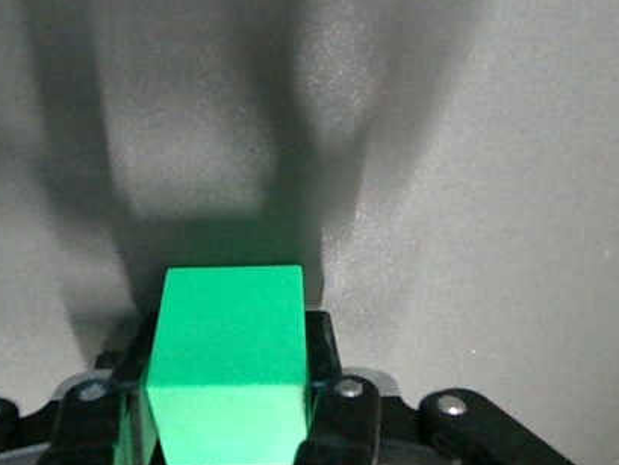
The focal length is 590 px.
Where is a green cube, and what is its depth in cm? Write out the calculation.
Position in the image: (229, 364)
Edge pixels: (145, 368), (307, 365)
Span in pixels = √((307 - 145)² + (368 - 365)²) = 162 px
Physical span ≈ 3.5 cm
Depth = focal length × physical span / span in pixels = 590 × 3.5 / 162 = 12.7 cm
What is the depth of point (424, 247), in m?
0.150
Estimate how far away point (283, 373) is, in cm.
12.6
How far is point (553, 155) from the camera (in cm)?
13.4
